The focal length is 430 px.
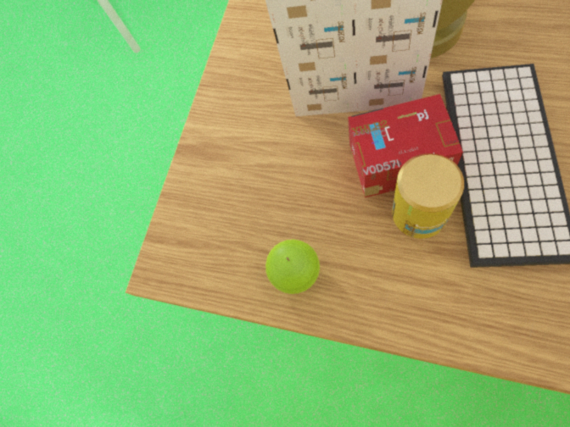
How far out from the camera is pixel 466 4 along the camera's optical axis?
60.7 centimetres

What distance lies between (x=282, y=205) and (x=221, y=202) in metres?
0.09

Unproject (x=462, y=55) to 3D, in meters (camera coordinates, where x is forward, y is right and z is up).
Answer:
(0.668, 0.277, 0.246)

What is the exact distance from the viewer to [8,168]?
59.60 inches

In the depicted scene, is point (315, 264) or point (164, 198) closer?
point (315, 264)

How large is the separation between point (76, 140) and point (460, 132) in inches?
52.09

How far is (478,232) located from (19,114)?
5.363 ft

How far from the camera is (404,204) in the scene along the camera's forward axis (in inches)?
19.77

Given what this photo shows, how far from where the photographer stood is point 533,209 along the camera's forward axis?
553 millimetres

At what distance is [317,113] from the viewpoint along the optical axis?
671 mm

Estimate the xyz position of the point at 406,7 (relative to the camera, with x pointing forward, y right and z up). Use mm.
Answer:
(475, 134, 228)

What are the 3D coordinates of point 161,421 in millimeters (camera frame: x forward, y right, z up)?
(1137, -319, -540)

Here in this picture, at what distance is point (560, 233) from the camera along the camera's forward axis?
534 millimetres

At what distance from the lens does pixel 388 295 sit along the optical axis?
1.837 feet

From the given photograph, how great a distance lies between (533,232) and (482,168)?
0.11 meters

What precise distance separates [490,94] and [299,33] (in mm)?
301

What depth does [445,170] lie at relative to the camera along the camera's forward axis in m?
0.49

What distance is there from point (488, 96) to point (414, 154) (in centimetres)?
17.8

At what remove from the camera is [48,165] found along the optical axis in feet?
4.89
